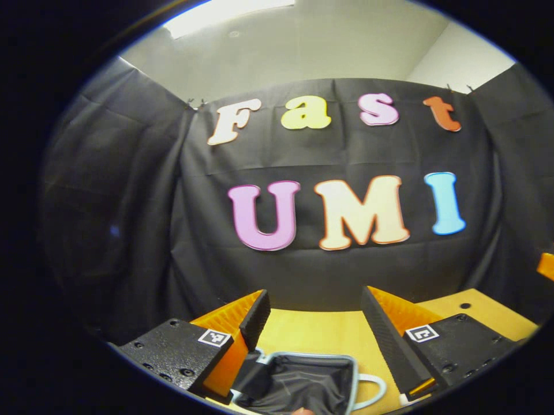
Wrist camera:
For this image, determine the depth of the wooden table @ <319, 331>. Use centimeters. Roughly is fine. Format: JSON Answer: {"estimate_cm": 52}
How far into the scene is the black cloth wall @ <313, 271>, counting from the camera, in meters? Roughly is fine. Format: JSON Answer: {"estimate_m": 0.69}
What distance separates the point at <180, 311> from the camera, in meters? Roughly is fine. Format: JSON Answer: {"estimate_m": 0.81}
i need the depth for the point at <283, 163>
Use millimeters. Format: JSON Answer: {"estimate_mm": 729}
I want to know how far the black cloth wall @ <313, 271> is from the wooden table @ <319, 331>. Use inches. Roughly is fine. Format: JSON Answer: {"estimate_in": 11}
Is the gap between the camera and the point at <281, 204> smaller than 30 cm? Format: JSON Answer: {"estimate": false}
